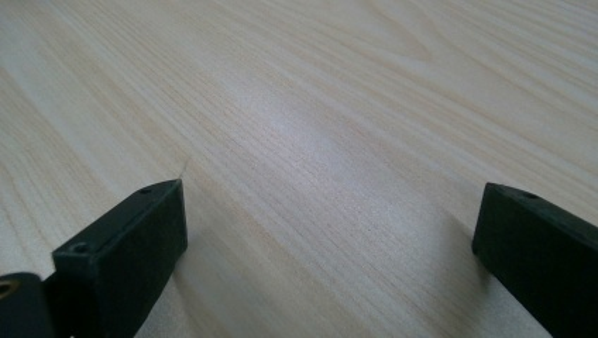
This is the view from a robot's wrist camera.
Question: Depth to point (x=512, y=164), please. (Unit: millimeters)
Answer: 112 mm

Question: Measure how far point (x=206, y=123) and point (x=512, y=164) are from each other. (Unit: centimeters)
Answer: 11.7 cm

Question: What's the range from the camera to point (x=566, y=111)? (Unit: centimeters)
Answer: 12.3 cm

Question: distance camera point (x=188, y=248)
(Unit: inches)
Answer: 3.9 in

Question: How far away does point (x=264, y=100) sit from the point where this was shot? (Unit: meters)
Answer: 0.125 m

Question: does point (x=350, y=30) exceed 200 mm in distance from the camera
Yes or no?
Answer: no

